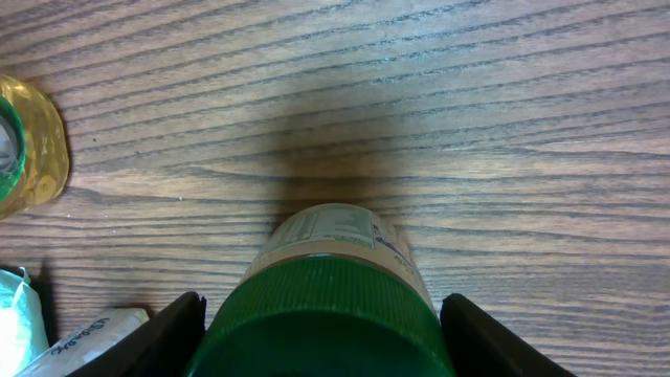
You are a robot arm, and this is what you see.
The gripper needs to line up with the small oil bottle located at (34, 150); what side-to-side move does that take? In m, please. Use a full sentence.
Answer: The lateral move that lines the hand up with the small oil bottle located at (34, 150) is 0.122 meters left.
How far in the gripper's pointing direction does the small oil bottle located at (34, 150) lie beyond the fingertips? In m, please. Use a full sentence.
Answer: Ignoring sideways offset, the small oil bottle located at (34, 150) is ahead of the fingertips along the approach axis by 0.058 meters.
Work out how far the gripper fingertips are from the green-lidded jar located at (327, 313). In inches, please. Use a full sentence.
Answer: The gap between the jaw tips and the green-lidded jar located at (327, 313) is about 1.2 inches.
